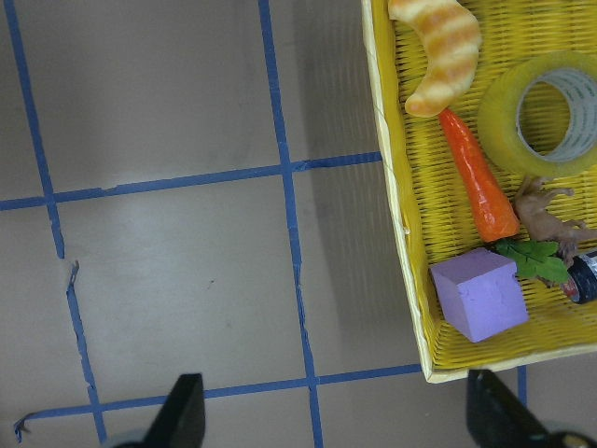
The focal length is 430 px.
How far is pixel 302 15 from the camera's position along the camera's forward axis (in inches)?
16.24

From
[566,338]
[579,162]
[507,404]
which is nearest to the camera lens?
[507,404]

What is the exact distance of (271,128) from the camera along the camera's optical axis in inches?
16.99

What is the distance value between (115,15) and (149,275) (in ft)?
0.848

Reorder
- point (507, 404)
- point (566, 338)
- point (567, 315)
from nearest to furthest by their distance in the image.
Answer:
point (507, 404), point (566, 338), point (567, 315)

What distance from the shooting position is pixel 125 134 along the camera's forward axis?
432 mm

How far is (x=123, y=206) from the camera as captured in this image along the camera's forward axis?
1.461 feet

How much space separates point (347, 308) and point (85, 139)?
320 millimetres

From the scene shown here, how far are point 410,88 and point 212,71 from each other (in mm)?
194

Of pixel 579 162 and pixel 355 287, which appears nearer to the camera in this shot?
pixel 579 162

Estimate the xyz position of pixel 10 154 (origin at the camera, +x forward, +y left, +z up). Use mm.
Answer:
(435, 292, 72)

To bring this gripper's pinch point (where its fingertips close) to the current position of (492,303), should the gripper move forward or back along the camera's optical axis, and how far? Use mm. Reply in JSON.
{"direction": "forward", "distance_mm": 232}

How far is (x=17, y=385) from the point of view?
48.3cm

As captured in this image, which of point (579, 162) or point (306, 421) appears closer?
point (579, 162)

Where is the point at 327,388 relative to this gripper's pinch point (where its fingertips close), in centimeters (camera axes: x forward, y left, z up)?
(32.3, -1.9, -12.4)

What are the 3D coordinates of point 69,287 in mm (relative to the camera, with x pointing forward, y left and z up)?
(461, 246, -67)

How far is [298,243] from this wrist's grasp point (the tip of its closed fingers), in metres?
0.296

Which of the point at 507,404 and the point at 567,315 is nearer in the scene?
the point at 507,404

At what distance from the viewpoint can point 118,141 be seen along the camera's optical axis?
0.433 metres

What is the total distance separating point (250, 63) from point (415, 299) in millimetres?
272

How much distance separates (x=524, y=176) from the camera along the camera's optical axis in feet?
1.432

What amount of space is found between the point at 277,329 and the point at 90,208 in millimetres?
233

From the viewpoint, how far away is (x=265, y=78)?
42.3cm

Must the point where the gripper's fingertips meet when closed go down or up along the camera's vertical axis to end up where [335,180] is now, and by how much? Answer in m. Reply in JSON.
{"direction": "up", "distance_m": 0.104}

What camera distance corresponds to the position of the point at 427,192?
43.7 centimetres

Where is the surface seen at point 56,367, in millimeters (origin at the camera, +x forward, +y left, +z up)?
(478, 270, -157)

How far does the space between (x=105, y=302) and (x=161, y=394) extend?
0.395ft
